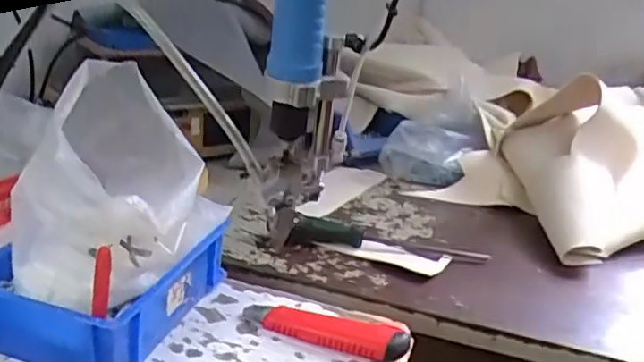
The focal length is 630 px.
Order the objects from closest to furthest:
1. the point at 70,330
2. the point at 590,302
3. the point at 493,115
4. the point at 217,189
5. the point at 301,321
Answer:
the point at 70,330
the point at 301,321
the point at 590,302
the point at 217,189
the point at 493,115

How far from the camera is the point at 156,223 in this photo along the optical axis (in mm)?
462

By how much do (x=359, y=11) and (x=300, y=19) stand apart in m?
0.107

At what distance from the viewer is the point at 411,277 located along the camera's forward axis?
661mm

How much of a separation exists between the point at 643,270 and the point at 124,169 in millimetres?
627

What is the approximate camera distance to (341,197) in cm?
91.0

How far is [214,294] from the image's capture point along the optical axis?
1.949 ft

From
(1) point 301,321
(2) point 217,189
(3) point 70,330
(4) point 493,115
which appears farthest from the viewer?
(4) point 493,115

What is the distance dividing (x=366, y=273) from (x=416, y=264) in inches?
2.37

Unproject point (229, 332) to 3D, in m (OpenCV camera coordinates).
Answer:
(-0.080, 0.131, 0.541)

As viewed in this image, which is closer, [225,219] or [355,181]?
[225,219]

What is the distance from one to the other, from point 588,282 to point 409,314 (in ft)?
0.788

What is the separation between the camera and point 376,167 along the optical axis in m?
0.908

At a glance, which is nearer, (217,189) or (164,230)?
(164,230)

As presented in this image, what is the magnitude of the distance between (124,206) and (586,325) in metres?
0.454

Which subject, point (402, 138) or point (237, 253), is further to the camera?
point (402, 138)

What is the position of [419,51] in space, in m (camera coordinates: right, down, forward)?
(0.168, -0.224, 1.087)

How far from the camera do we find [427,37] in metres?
1.128

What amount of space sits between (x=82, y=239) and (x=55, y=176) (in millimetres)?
48

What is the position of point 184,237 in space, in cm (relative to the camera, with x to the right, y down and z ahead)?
(-11.5, 4.7, 52.5)

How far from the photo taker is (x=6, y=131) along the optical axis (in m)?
0.750

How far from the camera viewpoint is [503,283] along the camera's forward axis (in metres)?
0.680

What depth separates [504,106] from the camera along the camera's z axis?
3.264 ft
